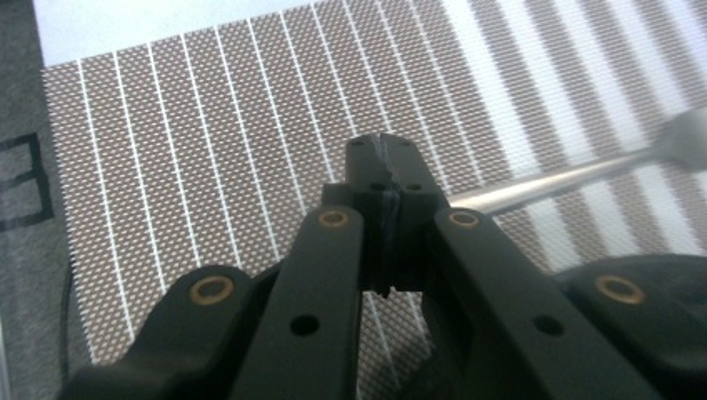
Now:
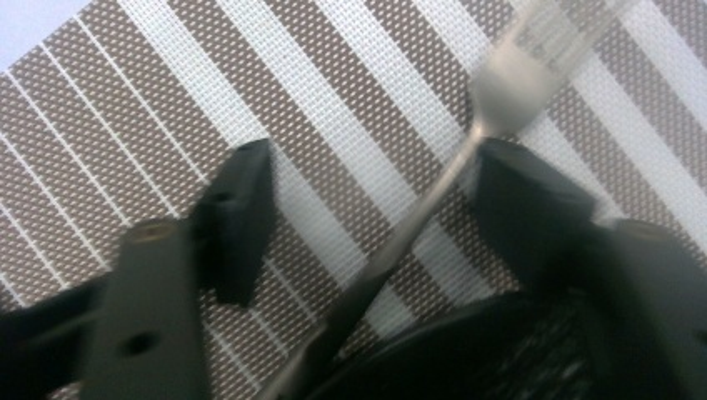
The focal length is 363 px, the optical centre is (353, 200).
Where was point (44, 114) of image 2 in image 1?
[356, 32]
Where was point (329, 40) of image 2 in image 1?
[571, 61]
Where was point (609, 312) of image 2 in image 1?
on the gripper
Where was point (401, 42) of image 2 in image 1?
[621, 81]
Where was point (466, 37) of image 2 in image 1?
[668, 94]
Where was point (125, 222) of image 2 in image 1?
[386, 124]
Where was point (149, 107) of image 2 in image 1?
[432, 55]
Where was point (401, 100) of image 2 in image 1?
[612, 118]
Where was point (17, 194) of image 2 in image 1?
[315, 76]
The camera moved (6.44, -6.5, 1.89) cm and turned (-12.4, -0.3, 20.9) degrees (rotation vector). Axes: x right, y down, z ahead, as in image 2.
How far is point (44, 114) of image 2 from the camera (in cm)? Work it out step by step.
In image 1: (356, 32)
Lens distortion: small
With the camera's turn undone = (356, 32) rotated by (12.4, 0.3, -20.9) degrees = (275, -62)
Disparity in x = 275 − 44 = 231 px
Pixels from centre = 275 − 353 = -78 px
Depth = (focal length × move right − pixels from centre × move ahead) / disparity = (363 × 6.44 − (-78) × 1.89) / 231 = (2337.72 − (-147.42)) / 231 = 2485.14 / 231 = 10.8 cm
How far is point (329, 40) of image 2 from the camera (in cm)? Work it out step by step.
In image 1: (571, 61)
Lens distortion: small
With the camera's turn undone = (571, 61) rotated by (12.4, 0.3, -20.9) degrees = (516, -122)
Disparity in x = 516 − 329 = 187 px
Pixels from centre = 516 − 353 = 163 px
Depth = (focal length × move right − pixels from centre × move ahead) / disparity = (363 × 6.44 − 163 × 1.89) / 187 = (2337.72 − 308.07) / 187 = 2029.65 / 187 = 10.9 cm
